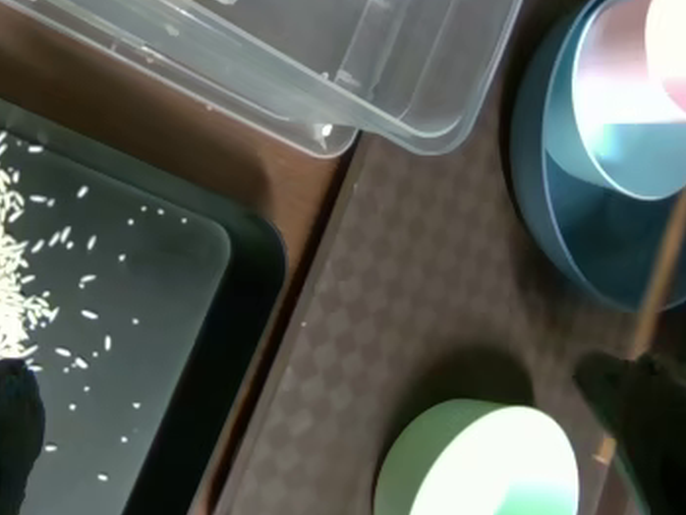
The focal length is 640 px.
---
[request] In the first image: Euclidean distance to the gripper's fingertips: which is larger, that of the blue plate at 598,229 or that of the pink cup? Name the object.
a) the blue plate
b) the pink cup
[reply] a)
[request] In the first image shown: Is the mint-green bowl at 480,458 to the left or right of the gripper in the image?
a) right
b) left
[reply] a)
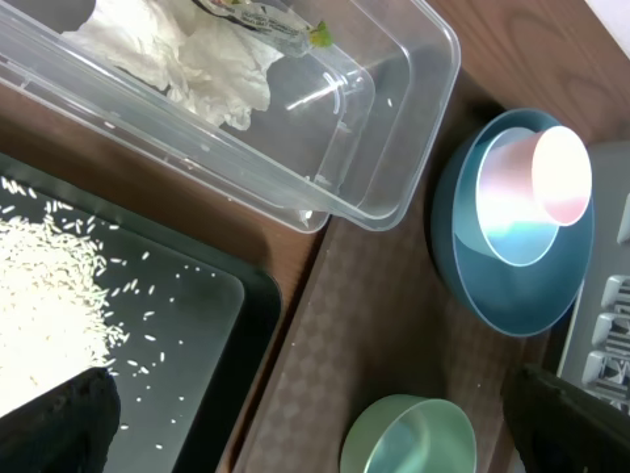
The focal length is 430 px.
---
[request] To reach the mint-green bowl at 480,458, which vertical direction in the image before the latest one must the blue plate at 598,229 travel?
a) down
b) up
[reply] a)
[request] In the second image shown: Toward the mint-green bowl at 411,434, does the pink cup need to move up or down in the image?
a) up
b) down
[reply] b)
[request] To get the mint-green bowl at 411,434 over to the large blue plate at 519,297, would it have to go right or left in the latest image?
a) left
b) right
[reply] b)
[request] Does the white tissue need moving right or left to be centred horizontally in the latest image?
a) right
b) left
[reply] a)
